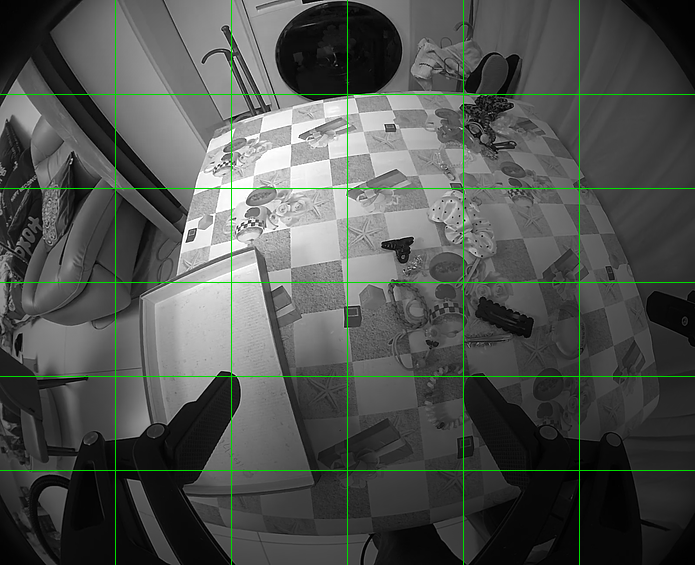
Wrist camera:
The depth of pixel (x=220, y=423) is 0.087 m.
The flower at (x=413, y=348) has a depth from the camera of 0.296 m.
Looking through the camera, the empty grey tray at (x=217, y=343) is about 0.314 m away.
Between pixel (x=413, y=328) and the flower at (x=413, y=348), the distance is 0.023 m.
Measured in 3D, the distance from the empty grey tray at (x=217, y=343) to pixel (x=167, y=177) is 0.936 m.
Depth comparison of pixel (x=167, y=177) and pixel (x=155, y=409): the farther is pixel (x=167, y=177).
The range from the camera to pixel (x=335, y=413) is 0.281 m.
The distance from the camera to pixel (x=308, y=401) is 0.288 m.
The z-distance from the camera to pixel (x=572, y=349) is 0.268 m.
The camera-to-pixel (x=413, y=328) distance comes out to 0.303 m.
